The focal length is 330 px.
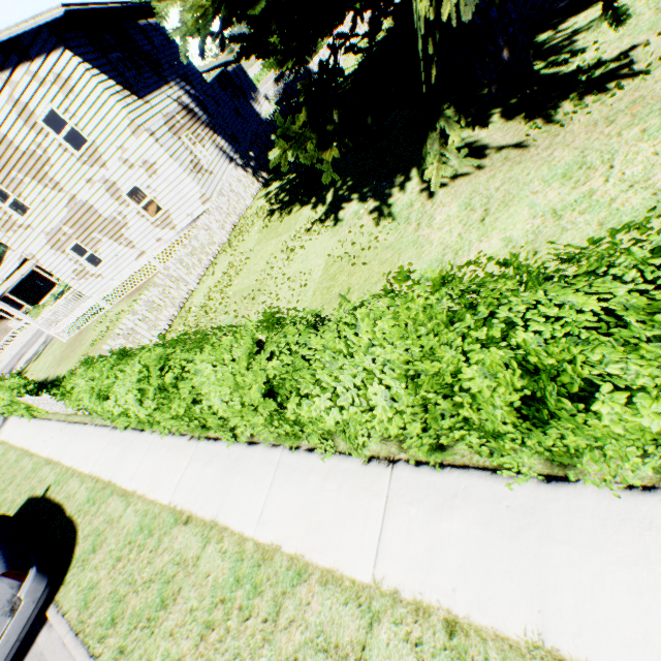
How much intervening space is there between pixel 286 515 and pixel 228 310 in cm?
627

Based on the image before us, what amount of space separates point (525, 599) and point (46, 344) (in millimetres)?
33902

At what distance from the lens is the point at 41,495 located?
29.0 ft

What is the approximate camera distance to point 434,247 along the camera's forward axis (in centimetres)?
565

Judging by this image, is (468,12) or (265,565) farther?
(468,12)

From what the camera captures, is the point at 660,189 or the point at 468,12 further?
the point at 468,12

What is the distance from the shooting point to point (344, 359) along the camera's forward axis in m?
2.53

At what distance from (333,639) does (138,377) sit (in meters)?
4.17

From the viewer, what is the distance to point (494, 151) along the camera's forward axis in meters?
6.30

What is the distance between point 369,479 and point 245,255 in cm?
911

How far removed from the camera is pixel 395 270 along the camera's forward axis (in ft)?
19.4

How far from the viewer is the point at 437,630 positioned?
2.64 metres

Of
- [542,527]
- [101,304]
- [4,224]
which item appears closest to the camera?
[542,527]

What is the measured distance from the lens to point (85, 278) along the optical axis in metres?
18.2

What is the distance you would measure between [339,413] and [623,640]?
2.28 meters

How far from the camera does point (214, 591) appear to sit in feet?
13.3

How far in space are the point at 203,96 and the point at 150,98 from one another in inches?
224

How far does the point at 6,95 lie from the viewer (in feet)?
40.2

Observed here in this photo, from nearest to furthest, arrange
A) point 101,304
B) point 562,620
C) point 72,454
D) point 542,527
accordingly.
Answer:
point 562,620, point 542,527, point 72,454, point 101,304

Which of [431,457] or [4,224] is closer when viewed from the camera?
[431,457]

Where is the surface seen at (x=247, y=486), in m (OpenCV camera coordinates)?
(-1.19, 2.25, 4.75)

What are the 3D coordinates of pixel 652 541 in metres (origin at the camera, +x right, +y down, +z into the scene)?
(2.22, 1.46, 2.28)

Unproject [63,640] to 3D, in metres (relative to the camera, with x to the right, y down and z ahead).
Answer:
(-4.23, 4.92, 5.24)
